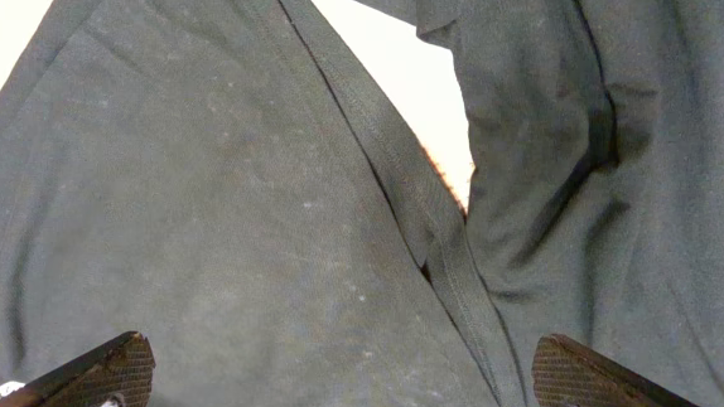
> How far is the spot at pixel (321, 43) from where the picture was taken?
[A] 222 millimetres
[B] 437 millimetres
A
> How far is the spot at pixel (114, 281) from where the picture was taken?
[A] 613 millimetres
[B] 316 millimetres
B
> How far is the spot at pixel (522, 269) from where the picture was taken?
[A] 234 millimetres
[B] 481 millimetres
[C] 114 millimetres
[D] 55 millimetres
A
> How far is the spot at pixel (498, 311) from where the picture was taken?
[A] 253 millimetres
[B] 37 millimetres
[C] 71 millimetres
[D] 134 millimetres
A
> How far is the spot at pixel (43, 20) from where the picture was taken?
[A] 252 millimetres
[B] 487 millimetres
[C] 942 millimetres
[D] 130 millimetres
A
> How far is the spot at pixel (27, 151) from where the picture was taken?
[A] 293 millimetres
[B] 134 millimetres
A
